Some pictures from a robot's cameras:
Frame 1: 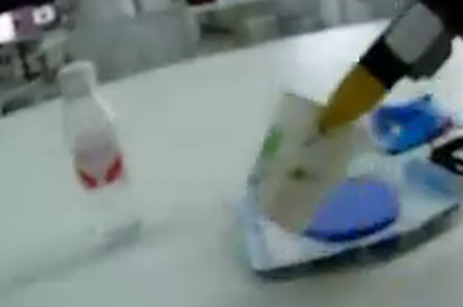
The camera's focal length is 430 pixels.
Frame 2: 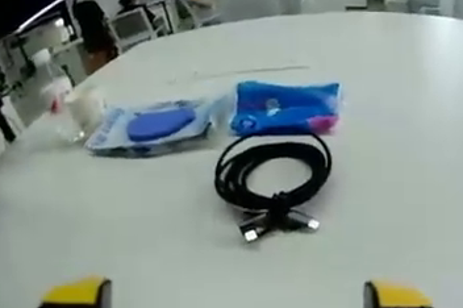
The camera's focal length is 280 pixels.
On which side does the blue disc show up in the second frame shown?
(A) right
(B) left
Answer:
B
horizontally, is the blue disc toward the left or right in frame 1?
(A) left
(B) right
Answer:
B
